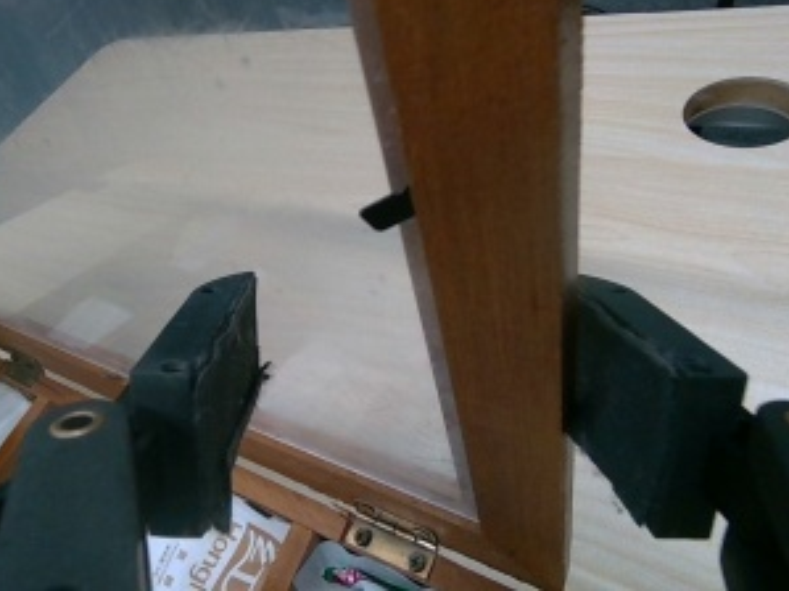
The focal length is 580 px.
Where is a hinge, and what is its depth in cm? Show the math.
Location: (386, 536)
Edge pixels: (350, 520), (433, 560)
Apparent size = √((433 − 350)² + (560 − 520)²) = 92 px
True size ≈ 2.4 cm
Distance from the camera = focal length × true size ÷ apparent size = 580 × 2.4 ÷ 92 = 15.1 cm
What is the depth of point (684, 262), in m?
0.23
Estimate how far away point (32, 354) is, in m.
0.24
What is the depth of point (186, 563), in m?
0.17
